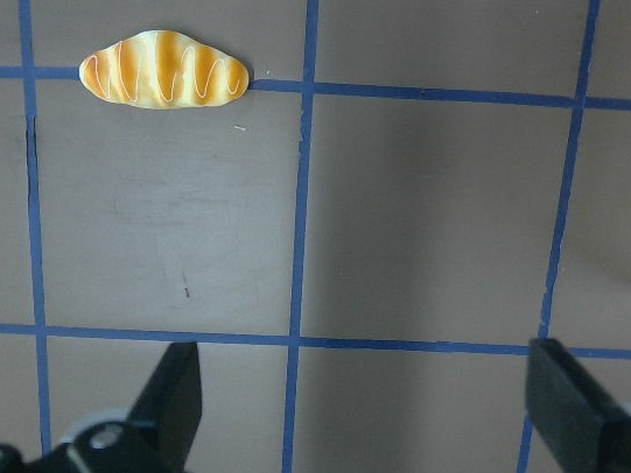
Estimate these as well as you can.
Between point (176,20) and point (256,460), which is further from where the shot was taken?
point (256,460)
Between point (497,108) and point (308,451), which is further from where the shot was taken?
point (308,451)
For this image, determine the depth of point (124,381).
530 millimeters
Quick one: depth of point (229,325)?
517 millimeters
Depth reading at point (266,404)?
537 millimeters
